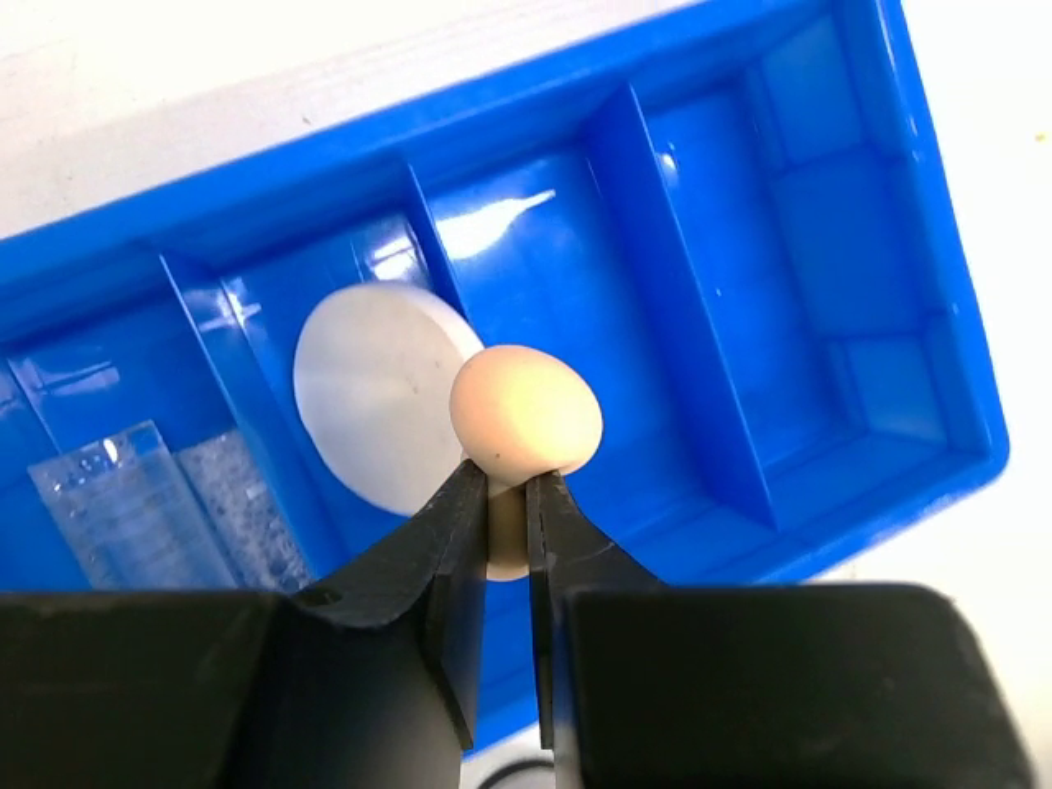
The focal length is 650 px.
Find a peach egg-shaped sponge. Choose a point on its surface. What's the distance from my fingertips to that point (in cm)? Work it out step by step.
Where the fingertips would meet: at (505, 473), depth ≈ 14.9 cm
Peach egg-shaped sponge: at (526, 416), depth ≈ 12.8 cm
Ahead = object depth - fingertip depth = 12.8 - 14.9 = -2.1 cm
Right of the fingertips ≈ 0.5 cm
Down from the fingertips ≈ -1.4 cm
Distance = √(ahead² + right² + down²) = √((-2.1)² + 0.5² + (-1.4)²) = 2.6 cm
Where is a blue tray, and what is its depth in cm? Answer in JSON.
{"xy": [830, 222], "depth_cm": 27.3}
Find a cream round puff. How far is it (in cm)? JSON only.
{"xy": [375, 390], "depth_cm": 22.7}
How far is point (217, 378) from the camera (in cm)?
20.1
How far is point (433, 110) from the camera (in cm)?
18.4
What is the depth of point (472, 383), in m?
0.135
